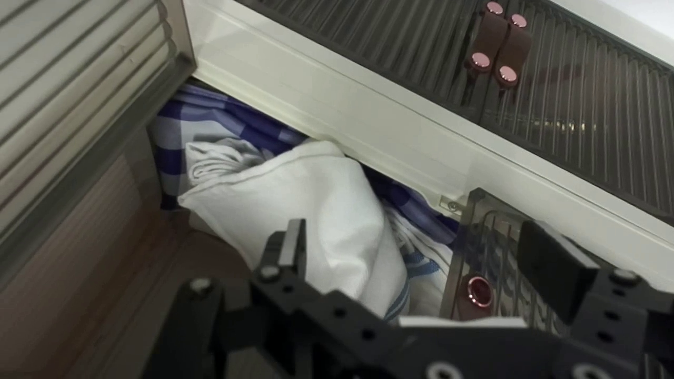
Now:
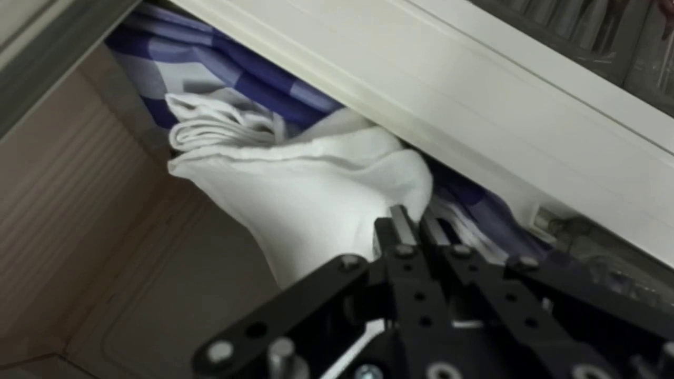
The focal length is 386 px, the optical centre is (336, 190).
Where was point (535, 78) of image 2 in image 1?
[429, 121]
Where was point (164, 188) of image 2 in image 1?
[146, 236]
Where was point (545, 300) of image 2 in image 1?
on the gripper
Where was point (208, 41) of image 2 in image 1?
[222, 105]
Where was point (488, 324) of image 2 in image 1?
on the gripper
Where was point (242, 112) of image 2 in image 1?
[241, 153]
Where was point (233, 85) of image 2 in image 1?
[239, 134]
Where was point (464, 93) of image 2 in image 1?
[390, 131]
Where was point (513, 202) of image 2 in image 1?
[426, 194]
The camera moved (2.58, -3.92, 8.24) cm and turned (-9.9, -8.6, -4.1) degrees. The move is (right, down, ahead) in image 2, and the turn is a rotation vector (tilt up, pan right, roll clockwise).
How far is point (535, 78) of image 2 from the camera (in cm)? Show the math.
In image 1: (429, 121)
Lens distortion: small
With the camera's turn undone = (429, 121) rotated by (9.9, 8.6, 4.1) degrees = (507, 53)
Disparity in x = 507 - 535 = -28 px
Pixels from centre = 507 - 336 = 171 px
Depth = (focal length · move right - pixels from centre · move ahead) / disparity = (386 · 2.58 - 171 · 8.24) / (-28) = (995.88 - 1409.04) / (-28) = -413.16 / (-28) = 14.8 cm
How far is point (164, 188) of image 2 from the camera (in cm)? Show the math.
In image 1: (146, 236)
Lens distortion: small
With the camera's turn undone = (146, 236) rotated by (9.9, 8.6, 4.1) degrees = (214, 157)
Disparity in x = 214 - 164 = 50 px
Pixels from centre = 214 - 336 = -122 px
Depth = (focal length · move right - pixels from centre · move ahead) / disparity = (386 · 2.58 - (-122) · 8.24) / 50 = (995.88 - (-1005.28)) / 50 = 2001.16 / 50 = 40.0 cm
